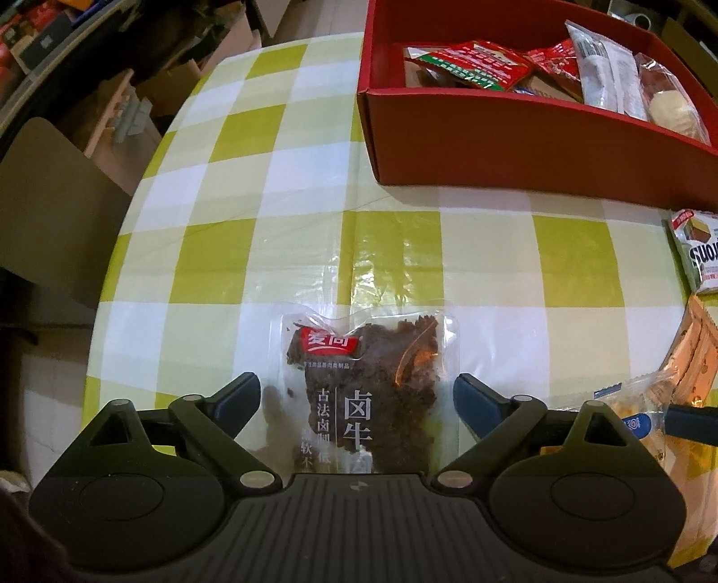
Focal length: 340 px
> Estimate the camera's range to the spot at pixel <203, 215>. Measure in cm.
Roughly 20.7 cm
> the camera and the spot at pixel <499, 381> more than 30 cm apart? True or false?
False
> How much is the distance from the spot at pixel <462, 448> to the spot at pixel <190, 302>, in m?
Roughly 0.173 m
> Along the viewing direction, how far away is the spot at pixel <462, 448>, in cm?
Roughly 14.2 cm
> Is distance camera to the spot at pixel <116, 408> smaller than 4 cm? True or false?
False
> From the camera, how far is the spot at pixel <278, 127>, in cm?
Roughly 22.2 cm
